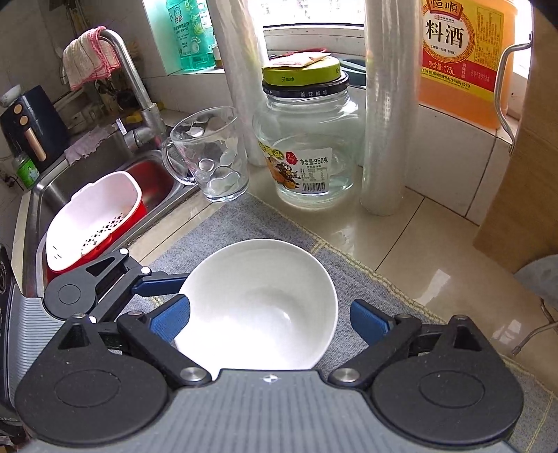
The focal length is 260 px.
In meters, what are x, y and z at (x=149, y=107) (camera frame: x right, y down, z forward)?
(-0.224, -0.243, 0.400)

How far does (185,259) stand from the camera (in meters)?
0.255

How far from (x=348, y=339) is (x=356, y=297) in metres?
0.036

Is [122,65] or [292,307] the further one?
[122,65]

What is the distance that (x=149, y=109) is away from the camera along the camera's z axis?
401 millimetres

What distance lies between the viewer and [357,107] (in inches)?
8.25

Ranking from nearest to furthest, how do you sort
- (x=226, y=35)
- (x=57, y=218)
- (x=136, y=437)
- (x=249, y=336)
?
(x=136, y=437) → (x=249, y=336) → (x=226, y=35) → (x=57, y=218)

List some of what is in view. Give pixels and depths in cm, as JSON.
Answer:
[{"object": "bowl", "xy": [258, 307], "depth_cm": 19.9}, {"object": "white colander", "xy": [94, 227], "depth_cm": 42.4}]

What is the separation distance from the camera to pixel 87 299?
0.136 m

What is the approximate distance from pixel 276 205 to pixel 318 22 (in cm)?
34.2

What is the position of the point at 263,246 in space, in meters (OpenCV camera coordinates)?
(-0.004, 0.006, 0.191)

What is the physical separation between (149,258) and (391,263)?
0.255 metres

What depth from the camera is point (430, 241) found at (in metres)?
0.225

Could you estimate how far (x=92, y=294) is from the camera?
0.463 feet

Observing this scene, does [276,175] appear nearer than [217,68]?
Yes

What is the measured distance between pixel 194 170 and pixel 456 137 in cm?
28.0

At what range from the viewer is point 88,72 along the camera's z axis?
31.5 centimetres

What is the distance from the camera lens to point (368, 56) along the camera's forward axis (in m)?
0.154
